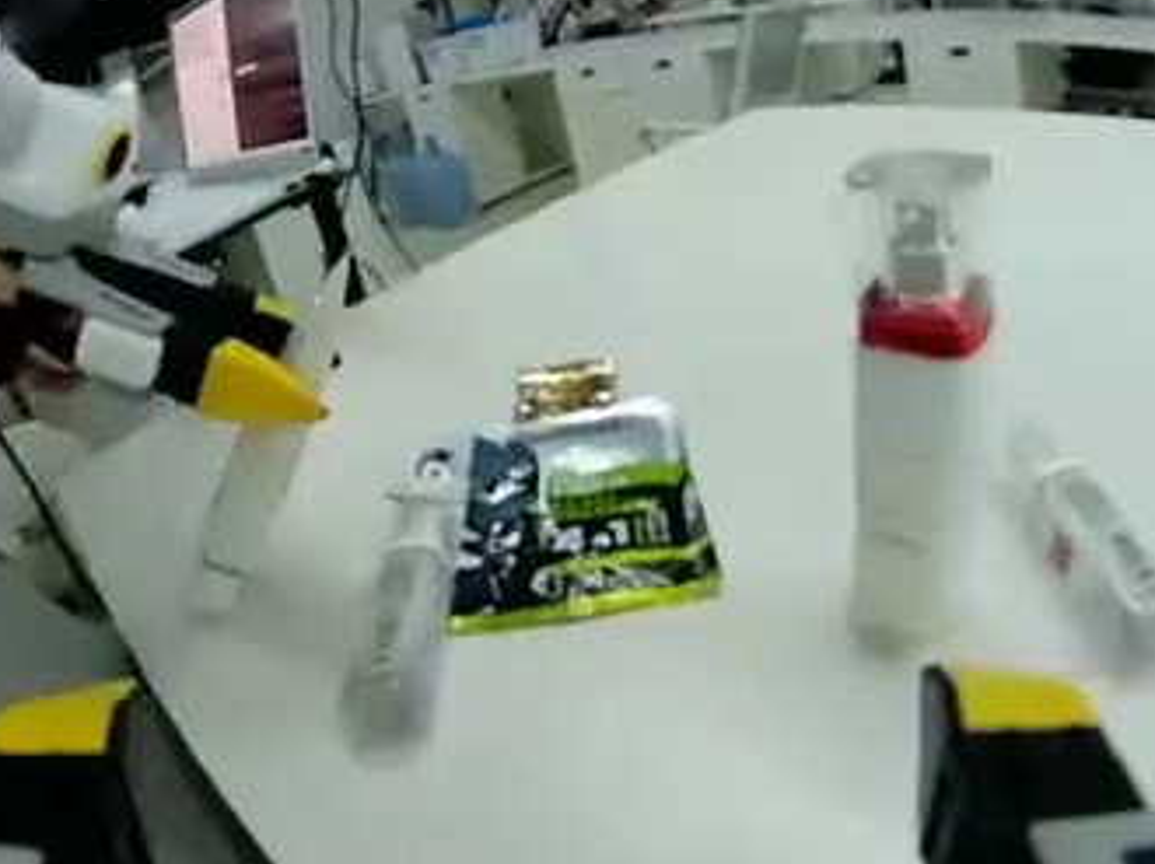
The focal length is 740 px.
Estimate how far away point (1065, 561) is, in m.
0.216
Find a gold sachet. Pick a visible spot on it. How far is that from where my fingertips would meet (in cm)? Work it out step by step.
Where the fingertips would meet: pixel (593, 658), depth ≈ 12.8 cm
Gold sachet: pixel (568, 390), depth ≈ 45.7 cm
Ahead = object depth - fingertip depth = 45.7 - 12.8 = 32.9 cm
Right of the fingertips ≈ 1.1 cm
Down from the fingertips ≈ -3.6 cm
Distance = √(ahead² + right² + down²) = √(32.9² + 1.1² + (-3.6)²) = 33.1 cm
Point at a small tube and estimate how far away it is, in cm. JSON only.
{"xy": [1104, 540], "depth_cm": 19.7}
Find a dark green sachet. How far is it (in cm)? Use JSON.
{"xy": [589, 508], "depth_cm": 34.1}
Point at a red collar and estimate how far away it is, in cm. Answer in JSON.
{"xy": [925, 327], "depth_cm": 17.6}
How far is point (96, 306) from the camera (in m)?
0.245
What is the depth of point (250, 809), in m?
0.222
